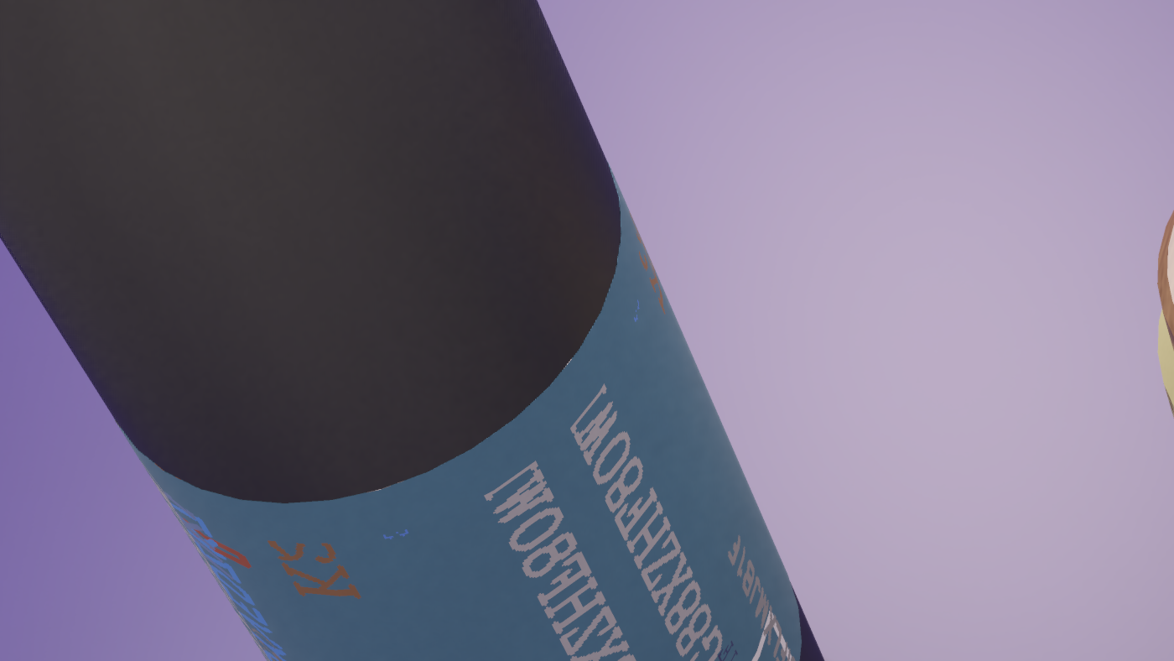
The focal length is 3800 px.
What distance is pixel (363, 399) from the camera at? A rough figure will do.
It's 56 cm away.
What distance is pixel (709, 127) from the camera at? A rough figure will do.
It's 82 cm away.
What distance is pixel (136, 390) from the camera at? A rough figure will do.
It's 57 cm away.
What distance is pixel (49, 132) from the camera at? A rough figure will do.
It's 52 cm away.
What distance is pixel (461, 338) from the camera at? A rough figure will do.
It's 56 cm away.
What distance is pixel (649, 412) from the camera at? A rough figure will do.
It's 60 cm away.
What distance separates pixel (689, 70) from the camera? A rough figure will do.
Close to 83 cm.
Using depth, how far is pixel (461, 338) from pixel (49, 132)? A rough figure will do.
Estimated: 7 cm.
